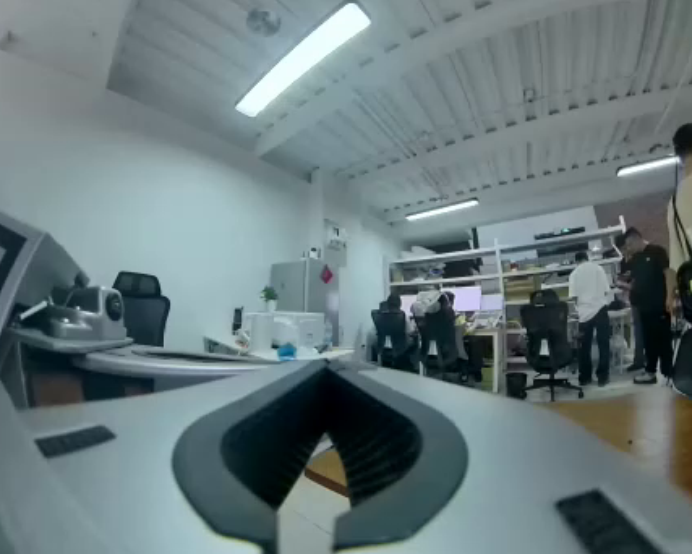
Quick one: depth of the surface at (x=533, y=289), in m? 3.031 m
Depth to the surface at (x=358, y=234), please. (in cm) 358.3 cm
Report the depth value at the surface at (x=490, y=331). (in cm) 257.4 cm
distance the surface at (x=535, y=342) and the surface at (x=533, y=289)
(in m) 1.265 m
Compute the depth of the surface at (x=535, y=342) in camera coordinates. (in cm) 212.8 cm
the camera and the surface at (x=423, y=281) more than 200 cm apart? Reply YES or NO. YES
